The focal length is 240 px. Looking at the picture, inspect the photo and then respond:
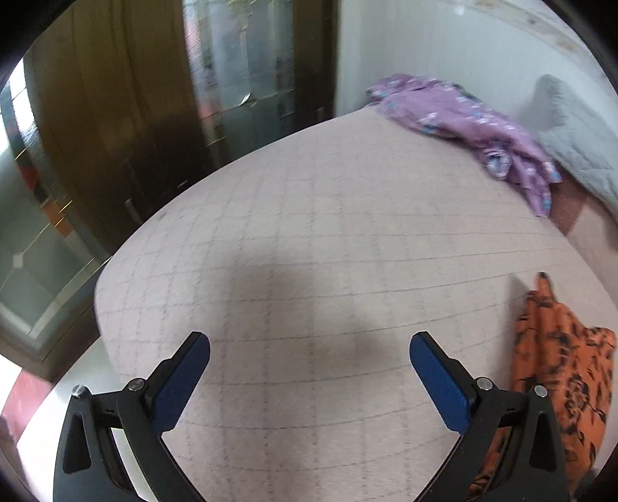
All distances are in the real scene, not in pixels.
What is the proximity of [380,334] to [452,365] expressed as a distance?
11.0cm

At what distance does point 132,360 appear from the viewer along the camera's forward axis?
15.7 centimetres

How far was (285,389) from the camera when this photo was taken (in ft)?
0.507

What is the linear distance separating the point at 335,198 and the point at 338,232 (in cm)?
5.9

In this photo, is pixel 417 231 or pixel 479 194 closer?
pixel 417 231

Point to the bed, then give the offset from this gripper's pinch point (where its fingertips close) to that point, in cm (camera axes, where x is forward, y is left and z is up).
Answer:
(309, 251), offset (10.1, -0.2, 4.8)

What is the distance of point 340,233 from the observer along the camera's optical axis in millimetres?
247

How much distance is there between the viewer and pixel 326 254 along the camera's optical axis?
230 millimetres

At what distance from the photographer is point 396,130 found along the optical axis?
1.424 feet

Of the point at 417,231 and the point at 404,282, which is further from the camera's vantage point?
the point at 417,231

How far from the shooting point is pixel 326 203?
0.910 ft

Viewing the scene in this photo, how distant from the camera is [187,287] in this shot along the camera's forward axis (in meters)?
0.206

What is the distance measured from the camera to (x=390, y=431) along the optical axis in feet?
0.437

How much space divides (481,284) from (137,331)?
360 mm

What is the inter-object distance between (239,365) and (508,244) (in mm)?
372

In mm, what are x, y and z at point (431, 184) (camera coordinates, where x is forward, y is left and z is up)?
(320, -193, 126)

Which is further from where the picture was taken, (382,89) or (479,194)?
(382,89)

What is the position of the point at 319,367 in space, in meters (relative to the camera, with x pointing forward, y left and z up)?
(0.165, -0.008, -0.076)
